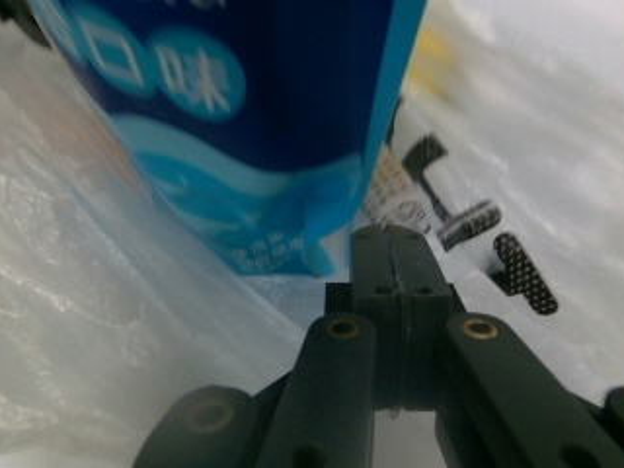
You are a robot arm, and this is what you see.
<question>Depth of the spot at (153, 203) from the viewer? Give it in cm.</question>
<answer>about 18.0 centimetres</answer>
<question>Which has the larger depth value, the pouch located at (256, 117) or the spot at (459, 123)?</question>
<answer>the spot at (459, 123)</answer>
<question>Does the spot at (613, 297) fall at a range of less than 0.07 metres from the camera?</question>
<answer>no</answer>
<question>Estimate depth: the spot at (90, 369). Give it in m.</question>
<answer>about 0.151 metres</answer>
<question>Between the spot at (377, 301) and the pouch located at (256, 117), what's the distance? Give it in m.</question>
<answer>about 0.040 metres</answer>
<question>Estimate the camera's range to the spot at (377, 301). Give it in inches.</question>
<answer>about 3.1 inches</answer>
